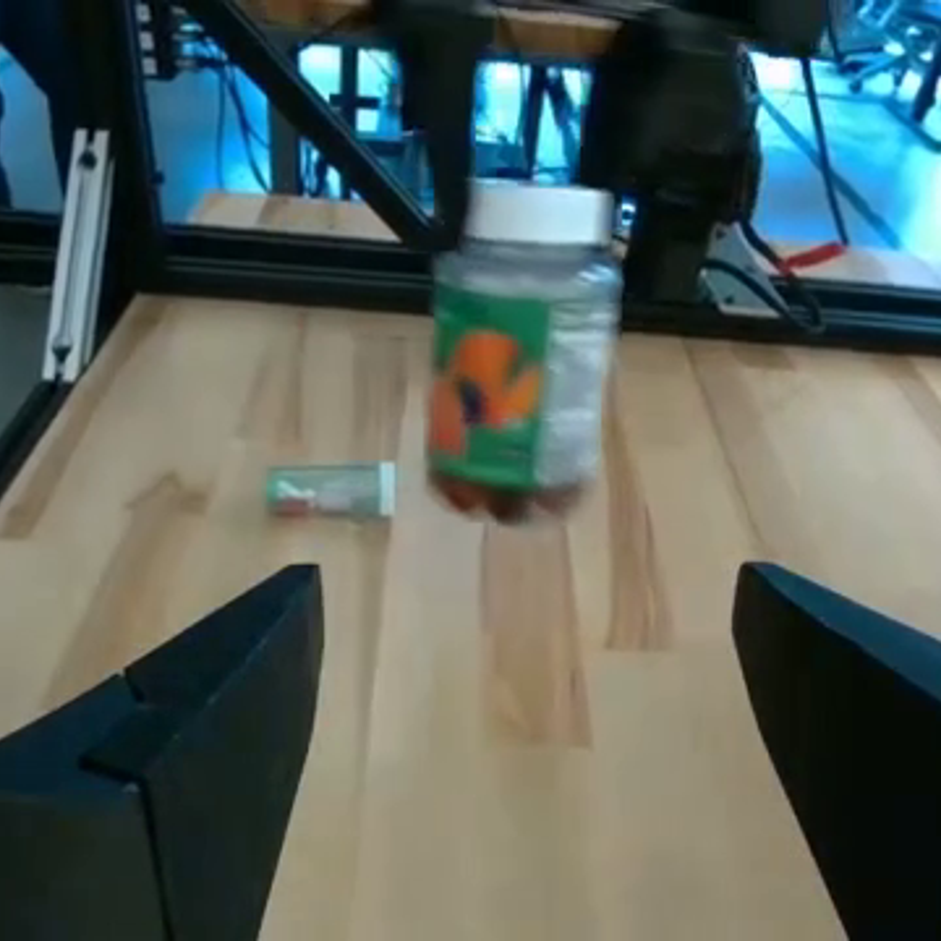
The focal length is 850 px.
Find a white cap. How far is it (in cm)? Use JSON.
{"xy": [518, 213], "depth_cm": 26.6}
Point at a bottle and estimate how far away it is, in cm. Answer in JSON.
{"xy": [531, 275], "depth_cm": 26.9}
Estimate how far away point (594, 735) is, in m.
0.331
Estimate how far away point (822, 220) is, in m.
2.969
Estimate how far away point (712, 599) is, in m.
0.395
